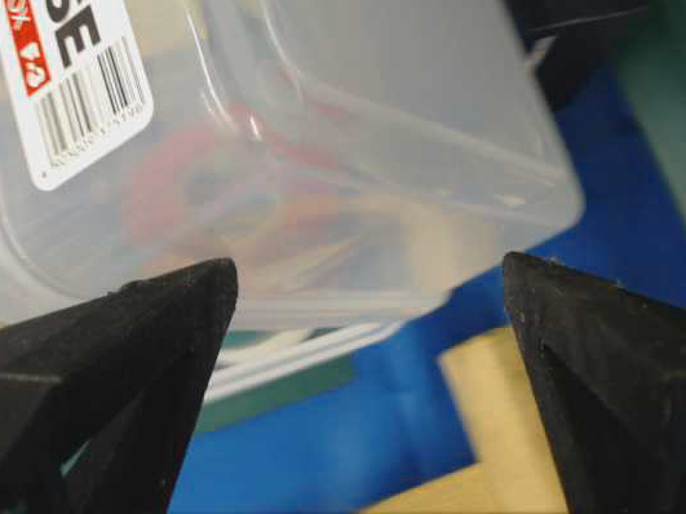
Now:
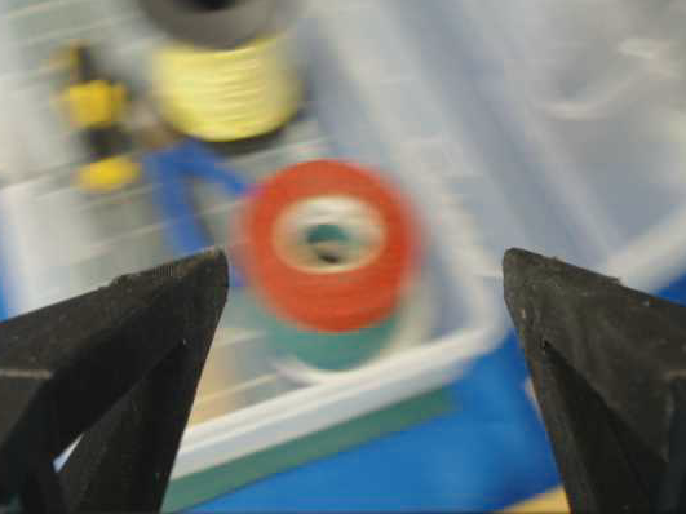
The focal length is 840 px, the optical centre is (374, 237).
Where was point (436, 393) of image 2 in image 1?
[335, 360]
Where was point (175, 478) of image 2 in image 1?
hidden
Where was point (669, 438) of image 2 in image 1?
on the gripper
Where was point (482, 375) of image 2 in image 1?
[386, 343]
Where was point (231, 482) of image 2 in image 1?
hidden
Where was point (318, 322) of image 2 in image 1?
hidden
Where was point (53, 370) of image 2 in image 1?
on the gripper
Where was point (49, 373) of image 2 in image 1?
on the gripper
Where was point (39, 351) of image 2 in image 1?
on the gripper
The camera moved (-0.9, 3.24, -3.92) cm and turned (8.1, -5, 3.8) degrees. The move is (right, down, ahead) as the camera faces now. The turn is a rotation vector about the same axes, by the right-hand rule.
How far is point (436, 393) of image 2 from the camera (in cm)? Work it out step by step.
Same point in image 1: (335, 360)
Lens distortion: small
With the camera's turn undone = (335, 360) rotated by (-8.1, 5, -3.8) degrees = (421, 485)
Parallax in y = 485 - 393 = 92 px
Pixels from centre = 485 - 237 = 248 px
Depth = (focal length · move down - pixels from centre · move ahead) / parallax = (840 · 3.24 - 248 · (-3.92)) / 92 = (2721.6 - (-972.16)) / 92 = 3693.76 / 92 = 40.1 cm
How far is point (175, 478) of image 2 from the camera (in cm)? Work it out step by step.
Same point in image 1: hidden, so can't triangulate
Estimated depth ≈ 37.5 cm
